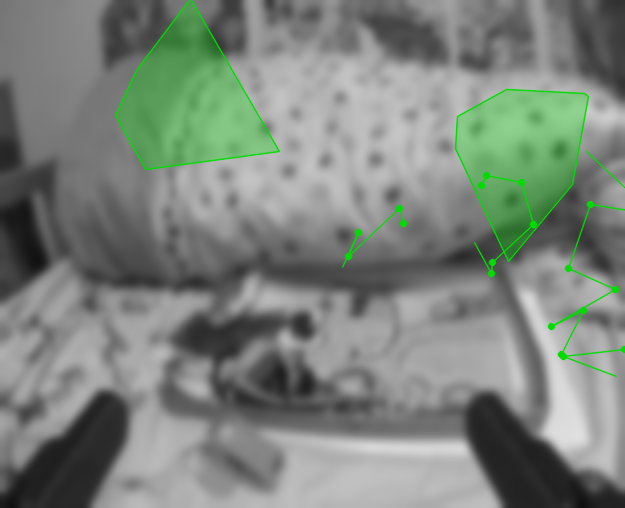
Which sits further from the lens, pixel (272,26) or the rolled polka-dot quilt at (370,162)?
Pixel (272,26)
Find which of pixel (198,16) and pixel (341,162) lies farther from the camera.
Pixel (198,16)
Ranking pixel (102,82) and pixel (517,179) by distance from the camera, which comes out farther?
Pixel (102,82)
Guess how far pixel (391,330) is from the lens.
43.6 centimeters
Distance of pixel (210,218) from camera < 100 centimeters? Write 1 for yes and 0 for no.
1
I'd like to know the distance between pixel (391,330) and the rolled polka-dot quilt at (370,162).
18.9 centimeters
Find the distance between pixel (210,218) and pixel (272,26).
83.3 centimeters
